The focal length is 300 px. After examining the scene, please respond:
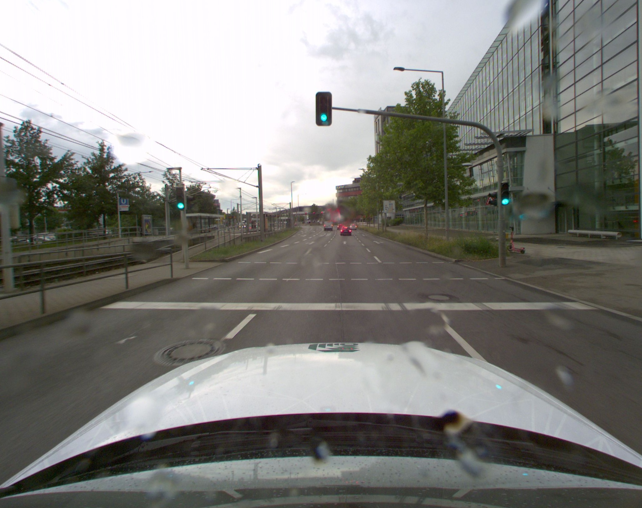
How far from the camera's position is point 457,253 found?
1371cm

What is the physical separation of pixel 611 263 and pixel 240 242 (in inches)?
817

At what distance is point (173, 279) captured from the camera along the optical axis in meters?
9.12

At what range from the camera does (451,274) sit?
9.66 metres

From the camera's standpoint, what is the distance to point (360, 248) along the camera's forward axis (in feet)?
70.4

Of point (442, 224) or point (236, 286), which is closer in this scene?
point (236, 286)

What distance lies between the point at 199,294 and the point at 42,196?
38150 mm

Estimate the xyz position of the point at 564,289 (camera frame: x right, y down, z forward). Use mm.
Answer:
(5687, 807, 7052)

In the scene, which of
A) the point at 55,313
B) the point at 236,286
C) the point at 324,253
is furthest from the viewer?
the point at 324,253

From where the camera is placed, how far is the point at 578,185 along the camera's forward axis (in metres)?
26.0

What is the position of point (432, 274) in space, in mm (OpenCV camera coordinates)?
(3652, 639, 9941)

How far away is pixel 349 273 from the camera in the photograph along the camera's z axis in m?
10.4

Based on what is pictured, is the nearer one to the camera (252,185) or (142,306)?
(142,306)

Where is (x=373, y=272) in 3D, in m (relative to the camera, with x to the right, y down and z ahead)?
(1.83, 0.61, 10.61)

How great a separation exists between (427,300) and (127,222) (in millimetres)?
67882

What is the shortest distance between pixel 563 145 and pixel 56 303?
1323 inches

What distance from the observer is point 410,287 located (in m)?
7.87

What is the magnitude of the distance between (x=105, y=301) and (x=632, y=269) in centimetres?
1332

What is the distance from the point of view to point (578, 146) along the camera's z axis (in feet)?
84.2

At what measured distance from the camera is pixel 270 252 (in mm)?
18510

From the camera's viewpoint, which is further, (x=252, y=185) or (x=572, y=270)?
(x=252, y=185)

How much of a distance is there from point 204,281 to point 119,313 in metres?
3.32

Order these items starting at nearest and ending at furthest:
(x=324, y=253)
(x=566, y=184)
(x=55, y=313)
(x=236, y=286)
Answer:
(x=55, y=313)
(x=236, y=286)
(x=324, y=253)
(x=566, y=184)
